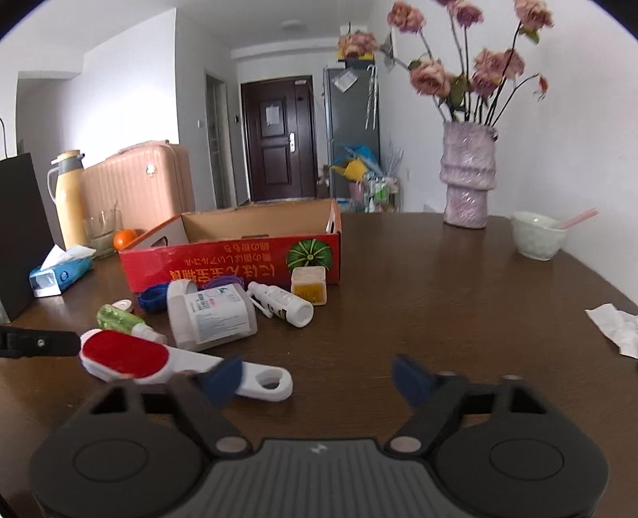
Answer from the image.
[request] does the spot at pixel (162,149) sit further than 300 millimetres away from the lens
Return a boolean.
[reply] True
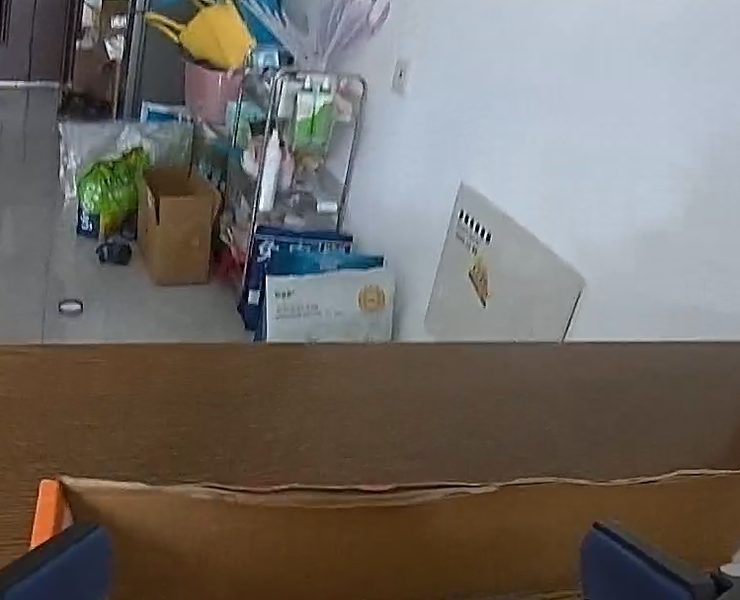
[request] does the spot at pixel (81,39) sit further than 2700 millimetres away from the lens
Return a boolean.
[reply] True
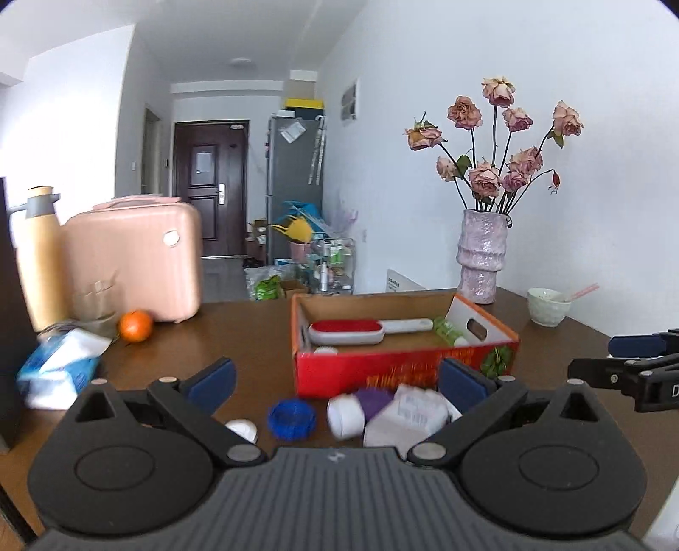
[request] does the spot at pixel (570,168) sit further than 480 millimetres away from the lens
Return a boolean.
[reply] True
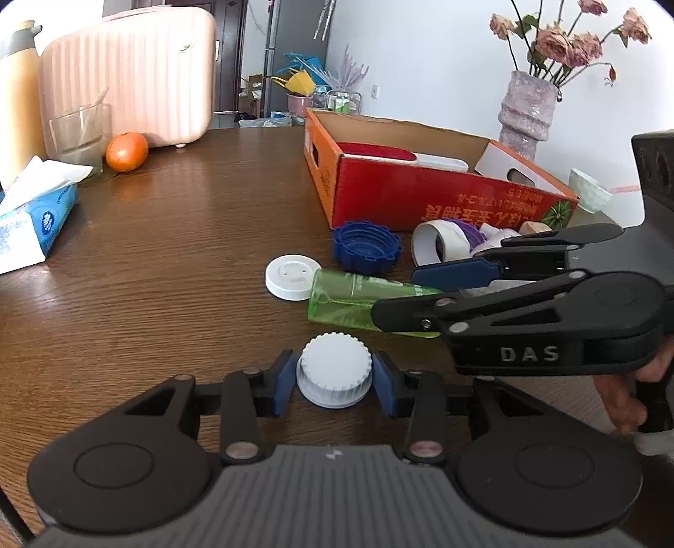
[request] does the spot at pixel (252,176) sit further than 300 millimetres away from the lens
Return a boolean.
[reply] True
